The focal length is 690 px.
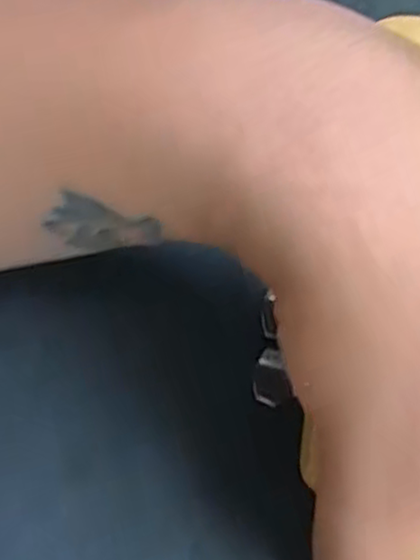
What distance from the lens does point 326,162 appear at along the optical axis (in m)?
0.122

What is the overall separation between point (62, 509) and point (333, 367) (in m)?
0.108

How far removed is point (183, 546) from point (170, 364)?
0.165 ft

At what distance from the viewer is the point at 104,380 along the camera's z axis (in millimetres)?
214

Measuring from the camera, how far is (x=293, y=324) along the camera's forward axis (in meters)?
0.135

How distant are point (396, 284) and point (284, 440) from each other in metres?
0.098

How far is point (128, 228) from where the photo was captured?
15.4 centimetres

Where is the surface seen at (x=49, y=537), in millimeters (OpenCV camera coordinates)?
(-45, 71, 202)

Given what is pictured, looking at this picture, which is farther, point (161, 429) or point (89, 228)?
point (161, 429)

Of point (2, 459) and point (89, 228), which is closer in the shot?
point (89, 228)

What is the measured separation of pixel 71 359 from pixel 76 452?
0.087 ft

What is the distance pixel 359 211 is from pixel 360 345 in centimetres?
2.6

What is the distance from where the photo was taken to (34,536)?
0.202 m

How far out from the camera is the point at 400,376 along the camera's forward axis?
0.131 metres

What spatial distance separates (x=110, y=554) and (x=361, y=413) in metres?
0.098

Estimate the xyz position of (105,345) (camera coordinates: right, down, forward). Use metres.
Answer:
(-0.032, 0.019, 0.215)

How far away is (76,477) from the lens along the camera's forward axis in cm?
20.8

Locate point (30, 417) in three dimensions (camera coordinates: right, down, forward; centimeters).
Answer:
(-5.3, 4.0, 21.2)

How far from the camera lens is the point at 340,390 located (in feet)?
0.448

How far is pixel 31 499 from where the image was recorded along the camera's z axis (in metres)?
0.205
